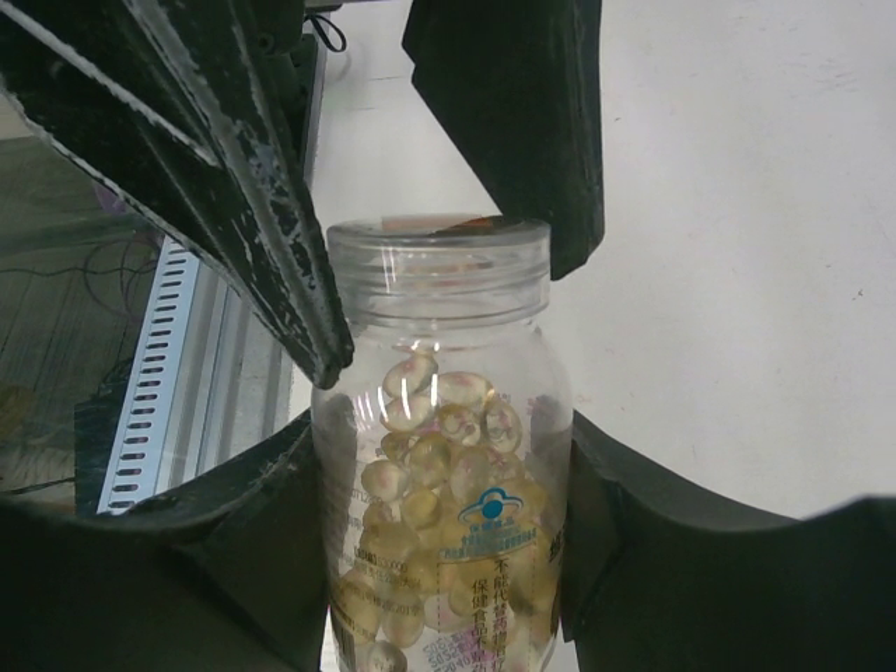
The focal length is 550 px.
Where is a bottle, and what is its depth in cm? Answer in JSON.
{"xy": [443, 433], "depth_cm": 8.9}
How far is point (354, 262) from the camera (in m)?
0.091
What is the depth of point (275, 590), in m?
0.084
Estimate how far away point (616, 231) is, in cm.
42.6
